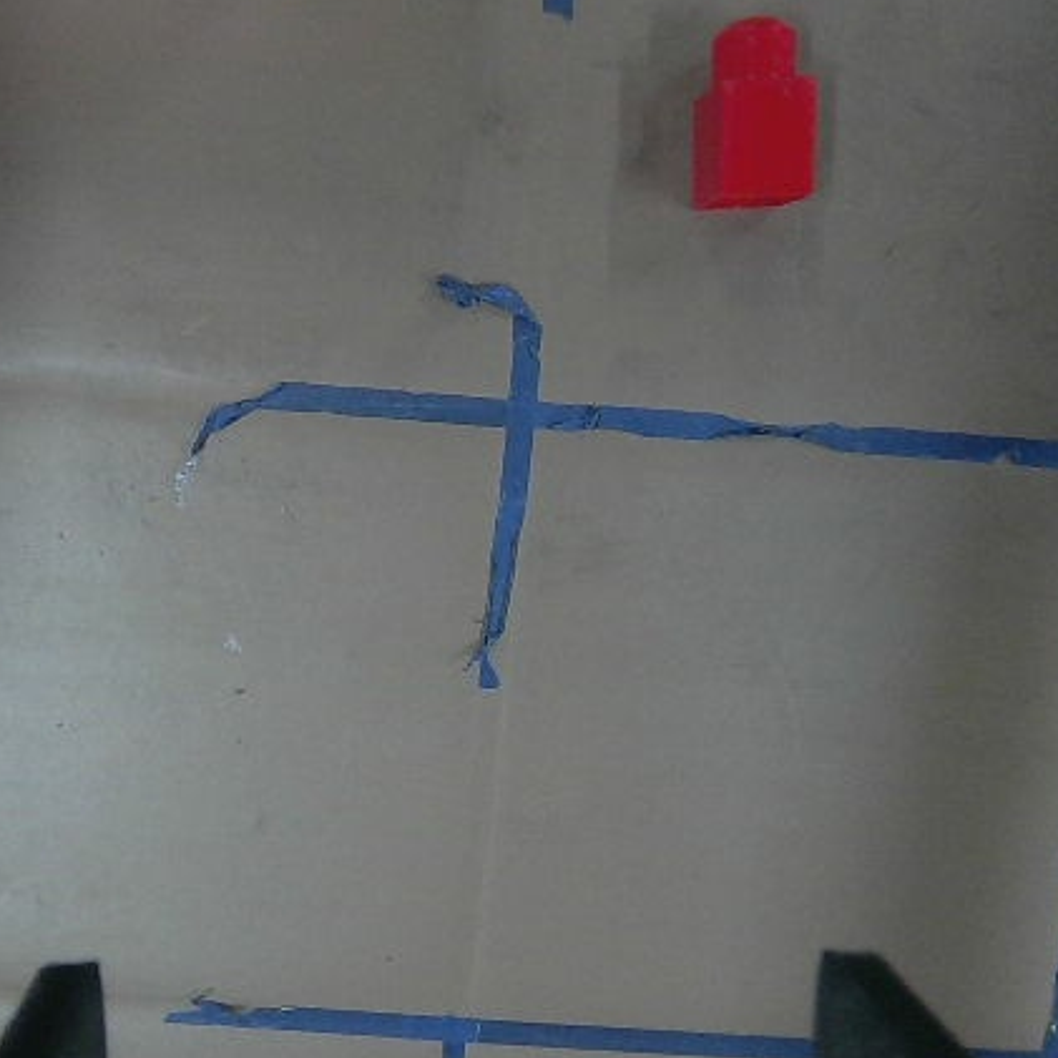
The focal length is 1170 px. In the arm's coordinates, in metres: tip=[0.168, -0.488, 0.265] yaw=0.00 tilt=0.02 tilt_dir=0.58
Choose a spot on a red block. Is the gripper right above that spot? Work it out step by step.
Red block: pixel (760, 109)
Spot straight below the gripper: (388, 644)
Error right in the image ≈ 0.123 m
Error up in the image ≈ 0.178 m
Image right, in the arm's axes = (cos(yaw), sin(yaw)) = (cos(0.00), sin(0.00)) = (1.000, 0.000)
Image up, in the arm's axes = (-sin(yaw), cos(yaw)) = (0.000, 1.000)
Move = error right × image right + error up × image up = 0.123 × (1.000, 0.000) + 0.178 × (0.000, 1.000) = (0.123, 0.178) m
Goal = tip + move = (0.168, -0.488) + (0.123, 0.178) = (0.291, -0.310) m
Length of the move = √(0.123² + 0.178²) = 0.216 m
Lined up (within 0.02 m)? 0.216 ≥ 0.02, so no
